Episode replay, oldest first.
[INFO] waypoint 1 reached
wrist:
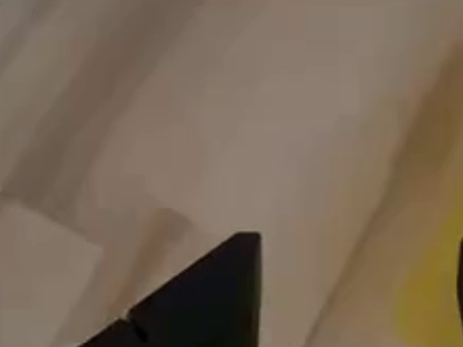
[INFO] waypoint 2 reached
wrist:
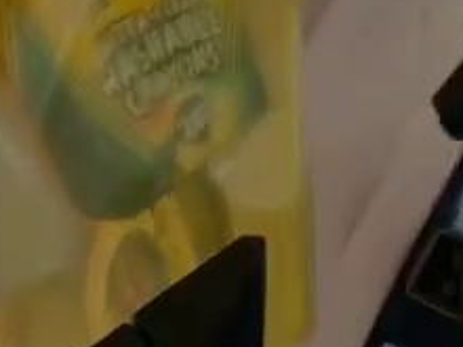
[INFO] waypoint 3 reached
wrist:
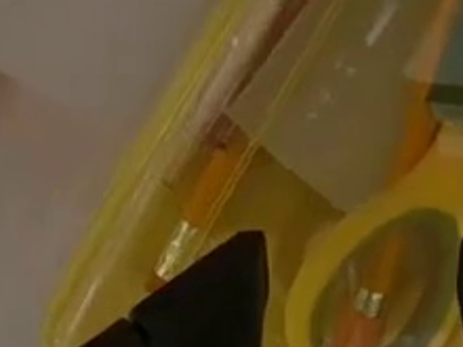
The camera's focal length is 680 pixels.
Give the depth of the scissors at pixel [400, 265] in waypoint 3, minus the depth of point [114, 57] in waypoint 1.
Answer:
-0.112 meters
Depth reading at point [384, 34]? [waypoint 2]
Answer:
0.323 meters
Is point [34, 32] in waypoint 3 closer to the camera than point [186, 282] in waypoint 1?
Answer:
no
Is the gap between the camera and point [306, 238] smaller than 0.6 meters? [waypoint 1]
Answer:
yes
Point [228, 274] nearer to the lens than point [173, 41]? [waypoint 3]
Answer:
yes
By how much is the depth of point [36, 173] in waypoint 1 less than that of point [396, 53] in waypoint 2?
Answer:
0.064 meters
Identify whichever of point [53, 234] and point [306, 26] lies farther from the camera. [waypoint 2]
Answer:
point [306, 26]
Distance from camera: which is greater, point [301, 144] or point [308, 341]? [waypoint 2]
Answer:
point [308, 341]
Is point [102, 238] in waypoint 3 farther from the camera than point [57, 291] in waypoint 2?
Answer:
no
